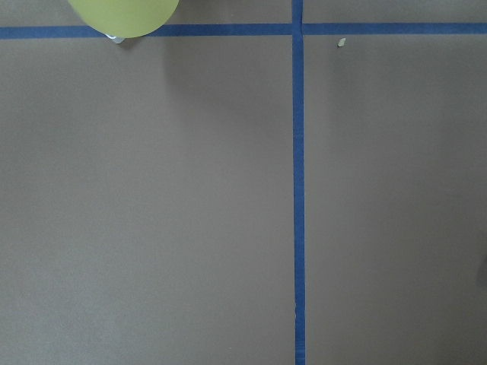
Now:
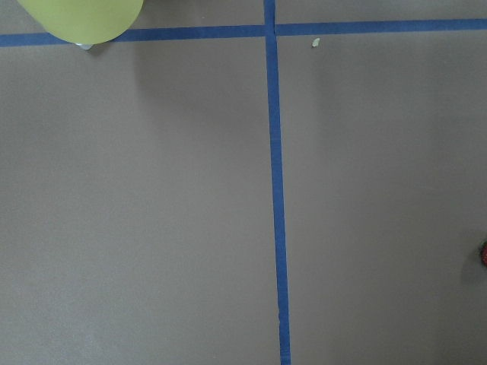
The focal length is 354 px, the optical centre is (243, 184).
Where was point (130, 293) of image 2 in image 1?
[151, 282]
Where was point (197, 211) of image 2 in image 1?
[219, 204]
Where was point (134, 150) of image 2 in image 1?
[160, 143]
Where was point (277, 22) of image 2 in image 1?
[304, 21]
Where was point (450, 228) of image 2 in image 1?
[467, 230]
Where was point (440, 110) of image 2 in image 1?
[462, 112]
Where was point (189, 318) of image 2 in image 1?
[207, 308]
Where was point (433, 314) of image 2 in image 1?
[447, 314]
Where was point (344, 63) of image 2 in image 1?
[368, 63]
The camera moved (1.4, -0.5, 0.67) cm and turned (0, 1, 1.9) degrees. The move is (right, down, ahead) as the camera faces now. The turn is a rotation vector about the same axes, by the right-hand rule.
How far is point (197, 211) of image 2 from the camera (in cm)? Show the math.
In image 1: (219, 204)
Lens distortion: small
Without the rotation = (219, 204) rotated by (0, -1, -1.9) degrees = (213, 205)
Disparity in x = 213 − 197 = 16 px
Pixels from centre = 213 − 243 = -30 px
Depth = (focal length × move right − pixels from centre × move ahead) / disparity = (354 × 1.4 − (-30) × 0.67) / 16 = (495.6 − (-20.1)) / 16 = 515.7 / 16 = 32.2 cm
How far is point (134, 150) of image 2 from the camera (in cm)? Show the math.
In image 1: (160, 143)
Lens distortion: small
Without the rotation = (160, 143) rotated by (0, -1, -1.9) degrees = (152, 146)
Disparity in x = 152 − 134 = 18 px
Pixels from centre = 152 − 243 = -91 px
Depth = (focal length × move right − pixels from centre × move ahead) / disparity = (354 × 1.4 − (-91) × 0.67) / 18 = (495.6 − (-60.97)) / 18 = 556.57 / 18 = 30.9 cm
